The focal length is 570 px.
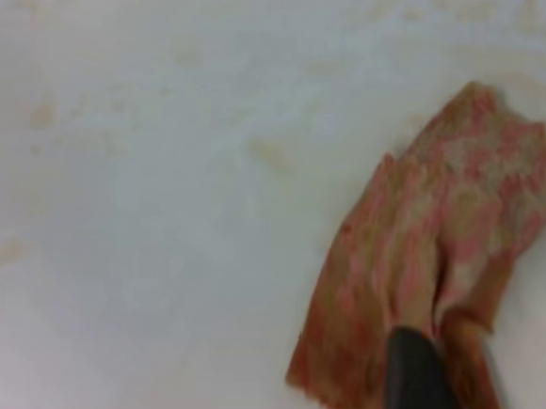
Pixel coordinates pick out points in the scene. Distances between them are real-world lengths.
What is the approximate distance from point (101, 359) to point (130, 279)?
2.9 centimetres

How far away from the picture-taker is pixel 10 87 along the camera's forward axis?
0.708 ft

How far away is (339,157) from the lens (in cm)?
20.6

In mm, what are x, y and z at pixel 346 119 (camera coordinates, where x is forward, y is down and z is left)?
(209, -31, -27)

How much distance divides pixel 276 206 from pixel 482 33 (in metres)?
0.097

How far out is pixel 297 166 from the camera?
0.207 meters

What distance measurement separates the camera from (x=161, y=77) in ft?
0.703

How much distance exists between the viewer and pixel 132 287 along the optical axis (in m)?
0.202

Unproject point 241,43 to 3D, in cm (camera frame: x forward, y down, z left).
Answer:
(21.6, -6.0, 1.2)

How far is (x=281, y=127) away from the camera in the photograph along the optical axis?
0.686ft

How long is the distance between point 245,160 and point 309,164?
0.076ft

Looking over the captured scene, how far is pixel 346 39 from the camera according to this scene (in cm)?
21.4

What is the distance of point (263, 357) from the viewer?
0.196 metres

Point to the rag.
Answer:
(441, 250)

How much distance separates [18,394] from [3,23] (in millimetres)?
137
